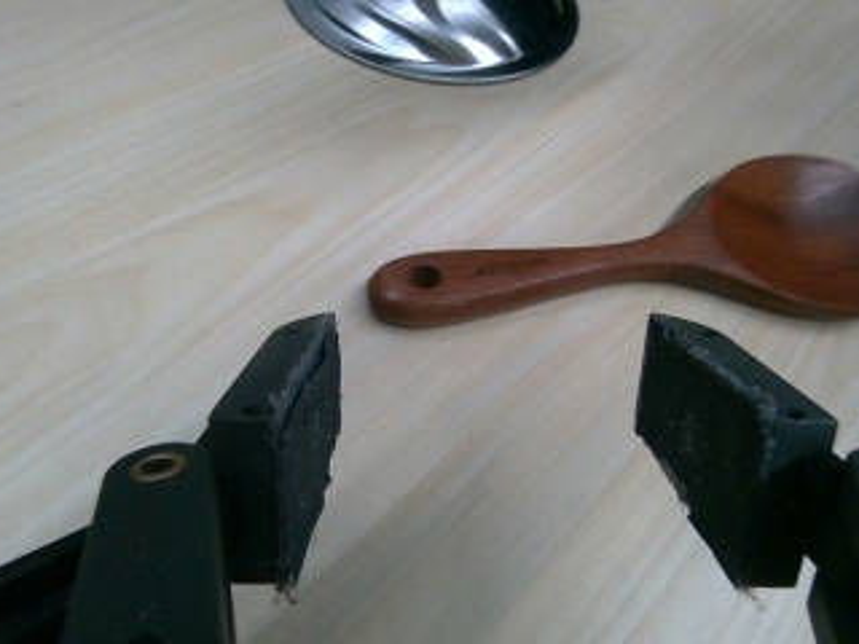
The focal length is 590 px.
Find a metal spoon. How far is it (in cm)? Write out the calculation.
Location: (438, 41)
Edge pixels: (320, 41), (570, 41)
Span in the image = 570 - 320 = 250 px
Physical span ≈ 11.9 cm
Distance = focal length · physical span / span in the image = 590 · 11.9 / 250 = 28.1 cm
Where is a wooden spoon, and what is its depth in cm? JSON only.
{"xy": [798, 242], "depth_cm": 22.2}
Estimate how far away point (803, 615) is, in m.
0.156
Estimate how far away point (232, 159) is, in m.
0.213
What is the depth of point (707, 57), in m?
0.295
